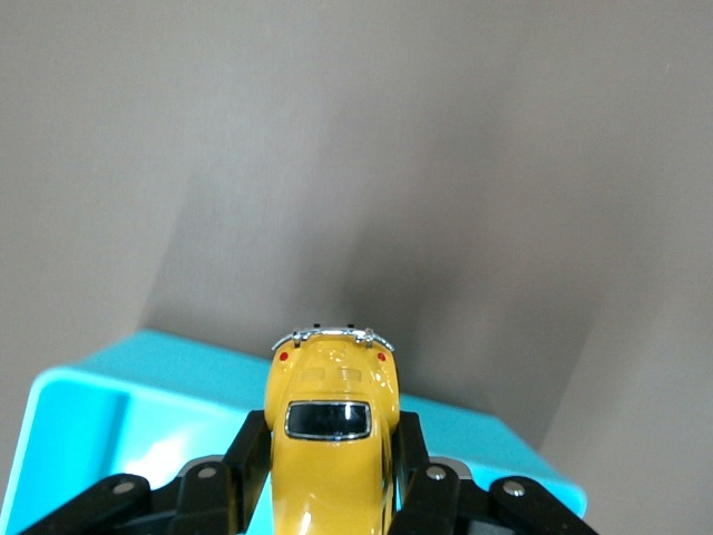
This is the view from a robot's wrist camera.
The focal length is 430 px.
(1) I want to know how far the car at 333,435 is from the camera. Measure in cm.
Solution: 12.6 centimeters
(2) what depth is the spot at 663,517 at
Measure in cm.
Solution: 39.3 centimeters
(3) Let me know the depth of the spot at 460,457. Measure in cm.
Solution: 23.2 centimeters
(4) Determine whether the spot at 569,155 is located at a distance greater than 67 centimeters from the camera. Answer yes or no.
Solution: No
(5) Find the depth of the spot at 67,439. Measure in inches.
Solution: 9.9 inches
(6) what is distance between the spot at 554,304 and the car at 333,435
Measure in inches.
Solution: 10.8 inches
